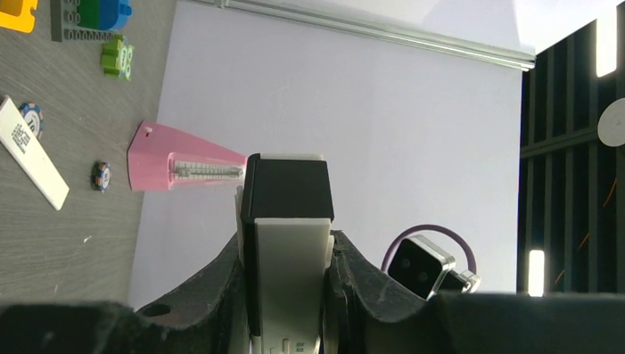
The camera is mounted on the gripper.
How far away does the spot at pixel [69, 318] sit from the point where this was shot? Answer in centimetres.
3.2 cm

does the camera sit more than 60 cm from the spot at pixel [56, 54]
No

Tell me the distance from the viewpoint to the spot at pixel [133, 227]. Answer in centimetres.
72.8 cm

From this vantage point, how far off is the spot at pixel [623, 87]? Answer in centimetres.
213.5 cm

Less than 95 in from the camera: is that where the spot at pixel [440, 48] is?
Yes

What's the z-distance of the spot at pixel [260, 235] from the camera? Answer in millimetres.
91 mm

